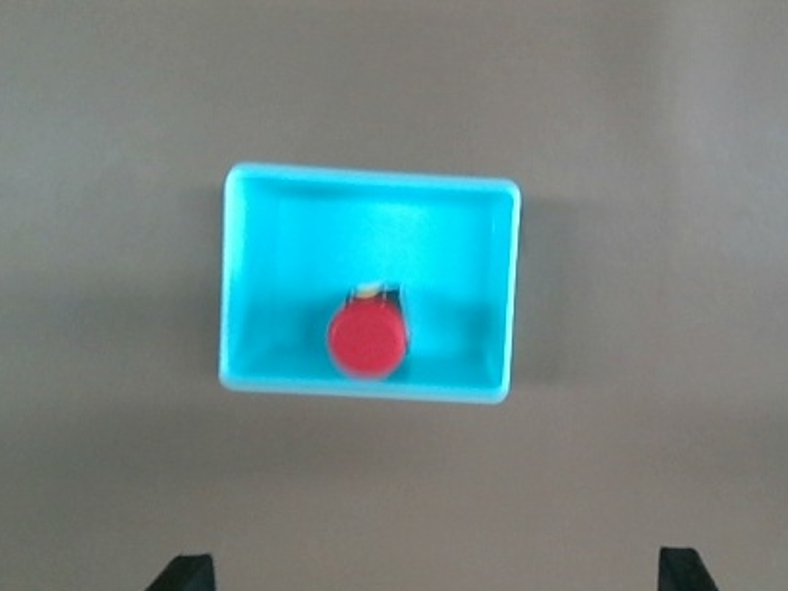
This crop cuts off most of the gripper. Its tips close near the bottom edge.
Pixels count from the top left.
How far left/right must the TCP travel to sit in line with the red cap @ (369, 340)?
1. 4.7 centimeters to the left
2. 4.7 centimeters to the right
1
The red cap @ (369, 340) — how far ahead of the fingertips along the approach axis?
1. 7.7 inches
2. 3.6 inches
1
